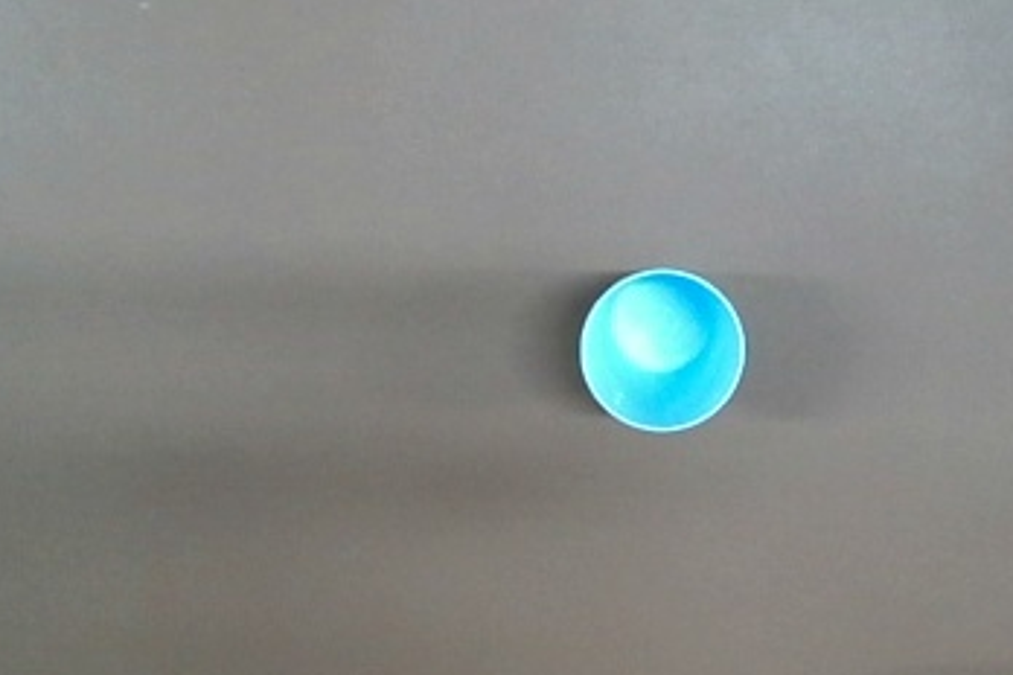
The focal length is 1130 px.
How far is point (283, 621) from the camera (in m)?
0.646
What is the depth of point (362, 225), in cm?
59.7
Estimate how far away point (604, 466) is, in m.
0.622
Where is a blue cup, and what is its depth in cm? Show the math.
Location: (665, 341)
Endpoints: (580, 350), (743, 350)
Span in pixels = 743 - 580 = 163 px
Physical span ~ 8.4 cm
Depth = focal length * physical span / span in pixels = 1130 * 8.4 / 163 = 58.2 cm
